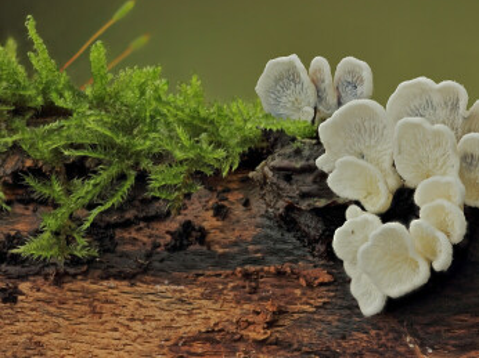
How wide must the gripper open to fit around the fan-shaped mushroom cap at <359, 138>? Reply in plain English.
The span of the fan-shaped mushroom cap at <359, 138> from edge to edge is 1.0 cm.
The fungus cluster at <422, 161> and the fan-shaped mushroom cap at <359, 138>: distance? Reply in plain English.
The Euclidean distance from the fungus cluster at <422, 161> to the fan-shaped mushroom cap at <359, 138> measures 0.9 cm.
Range to the fan-shaped mushroom cap at <359, 138>? Reply in plain English.
Relative to the camera, the fan-shaped mushroom cap at <359, 138> sits at a depth of 11.4 cm.
